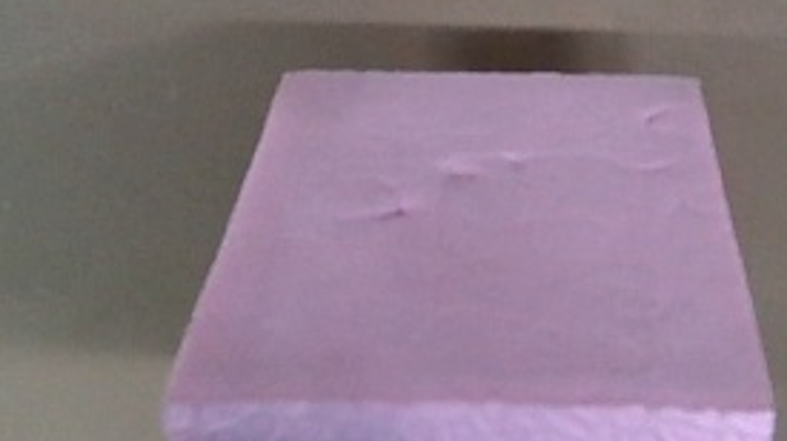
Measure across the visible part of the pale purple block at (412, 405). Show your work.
True size ≈ 5.8 cm
Edges: (167, 403), (771, 410)
Apparent size = sqrt((771 - 167)^2 + (410 - 403)^2) = 604 px
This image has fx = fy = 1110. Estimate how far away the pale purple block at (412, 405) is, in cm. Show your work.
Depth = focal length * true size / apparent size = 1110 * 5.8 / 604 = 10.7 cm
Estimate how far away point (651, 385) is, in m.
0.107
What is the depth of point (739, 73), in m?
0.185
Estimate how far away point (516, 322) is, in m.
0.112
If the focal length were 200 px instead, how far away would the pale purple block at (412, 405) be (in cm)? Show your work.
Depth = focal length * true size / apparent size = 200 * 5.8 / 604 = 1.9 cm
